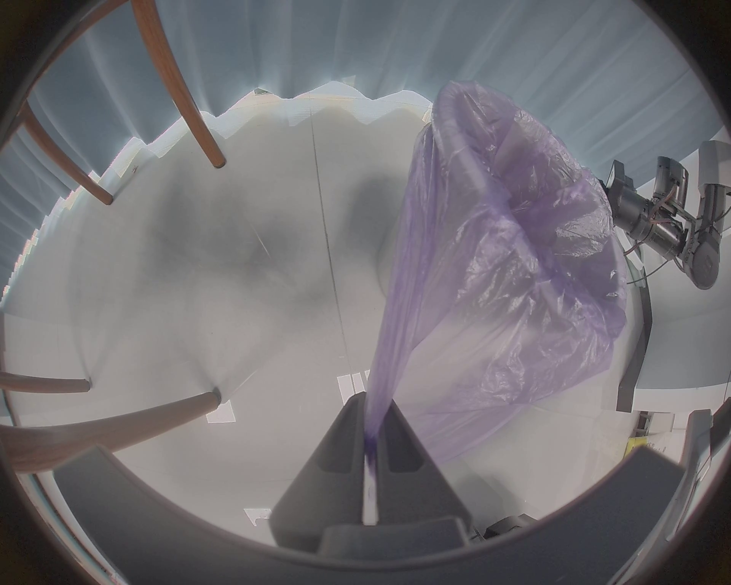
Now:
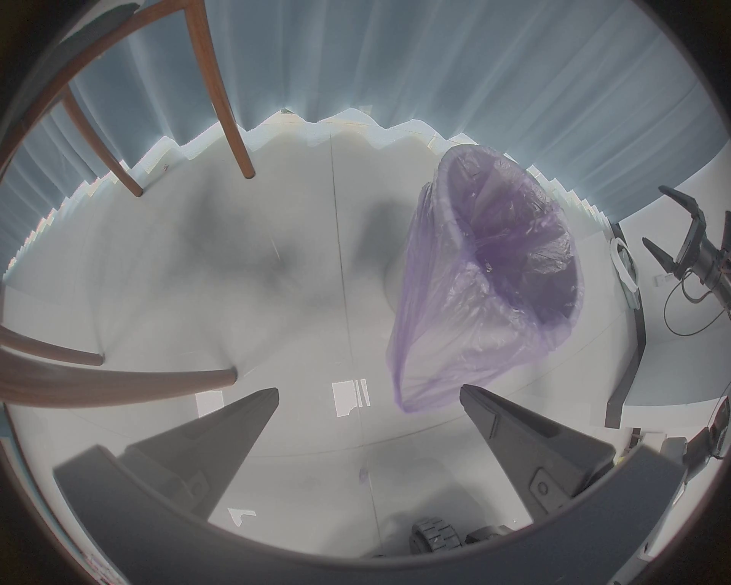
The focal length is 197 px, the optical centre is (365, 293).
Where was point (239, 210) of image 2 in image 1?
[213, 202]
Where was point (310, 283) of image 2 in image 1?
[296, 276]
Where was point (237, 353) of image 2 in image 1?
[222, 367]
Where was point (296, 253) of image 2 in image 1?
[278, 244]
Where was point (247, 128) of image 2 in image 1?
[216, 114]
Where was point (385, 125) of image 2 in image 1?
[372, 95]
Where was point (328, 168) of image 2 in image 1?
[309, 146]
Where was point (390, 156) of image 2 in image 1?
[378, 129]
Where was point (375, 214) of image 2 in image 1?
[365, 192]
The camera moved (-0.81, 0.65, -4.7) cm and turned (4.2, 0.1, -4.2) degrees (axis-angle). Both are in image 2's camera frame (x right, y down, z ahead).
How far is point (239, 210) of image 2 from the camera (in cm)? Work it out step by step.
In image 1: (213, 202)
Lens distortion: too large to triangulate
Depth ≈ 34.3 cm
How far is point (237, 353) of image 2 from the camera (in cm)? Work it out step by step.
In image 1: (222, 367)
Lens distortion: too large to triangulate
Depth ≈ 28.8 cm
